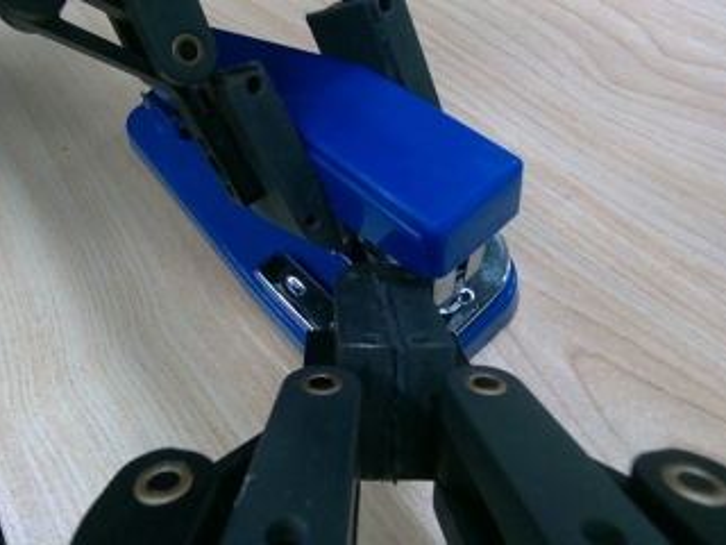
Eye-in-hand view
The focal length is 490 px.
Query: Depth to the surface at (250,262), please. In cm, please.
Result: 13.5 cm.
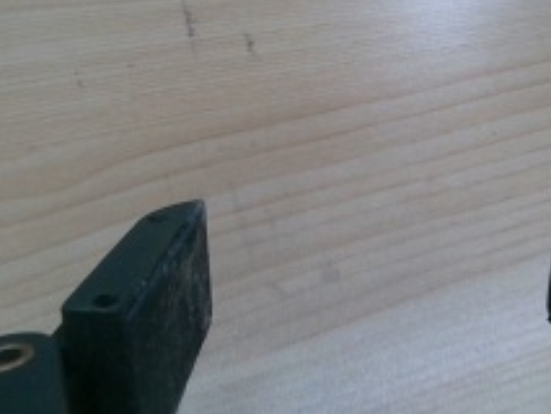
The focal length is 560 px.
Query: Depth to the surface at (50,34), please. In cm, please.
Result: 21.9 cm.
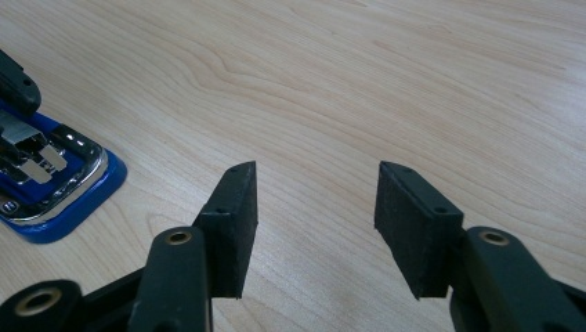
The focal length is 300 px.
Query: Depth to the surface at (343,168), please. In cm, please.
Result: 17.8 cm.
